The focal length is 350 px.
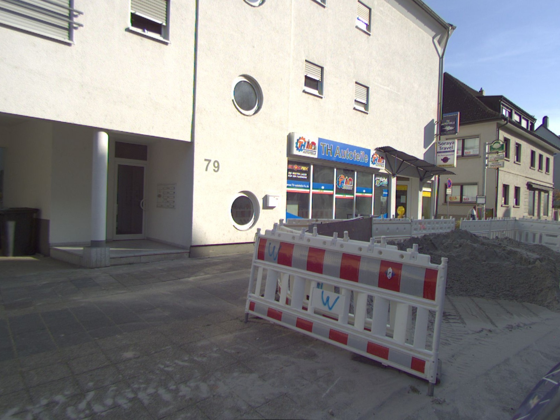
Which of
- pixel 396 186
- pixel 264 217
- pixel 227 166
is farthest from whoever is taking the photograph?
pixel 396 186

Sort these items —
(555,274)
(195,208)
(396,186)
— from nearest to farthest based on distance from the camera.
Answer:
(555,274)
(195,208)
(396,186)

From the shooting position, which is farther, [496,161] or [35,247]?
[496,161]

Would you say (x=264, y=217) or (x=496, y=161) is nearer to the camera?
(x=264, y=217)

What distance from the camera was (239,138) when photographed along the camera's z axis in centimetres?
863

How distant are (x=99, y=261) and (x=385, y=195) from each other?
34.2ft

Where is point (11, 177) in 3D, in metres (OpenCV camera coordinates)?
(-7.41, -0.85, 9.46)

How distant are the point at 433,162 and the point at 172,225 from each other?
12.4 m

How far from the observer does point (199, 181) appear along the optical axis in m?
7.93

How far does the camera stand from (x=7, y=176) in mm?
9691

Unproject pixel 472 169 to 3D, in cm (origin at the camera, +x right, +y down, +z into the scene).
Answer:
(1335, -267, 2431)

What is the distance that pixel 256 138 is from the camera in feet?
29.6

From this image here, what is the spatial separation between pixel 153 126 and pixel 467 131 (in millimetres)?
23741

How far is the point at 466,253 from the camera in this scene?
6.66m

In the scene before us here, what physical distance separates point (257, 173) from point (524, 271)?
5998 mm

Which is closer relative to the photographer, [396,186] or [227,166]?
[227,166]

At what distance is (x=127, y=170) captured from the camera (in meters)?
11.6

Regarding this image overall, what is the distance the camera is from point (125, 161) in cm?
938

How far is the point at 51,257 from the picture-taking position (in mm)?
7549

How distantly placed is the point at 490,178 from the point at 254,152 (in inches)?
815

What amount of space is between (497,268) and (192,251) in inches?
241

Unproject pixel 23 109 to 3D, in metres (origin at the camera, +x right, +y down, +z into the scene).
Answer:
(-4.29, -1.63, 5.74)

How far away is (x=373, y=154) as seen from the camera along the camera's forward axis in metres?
12.4
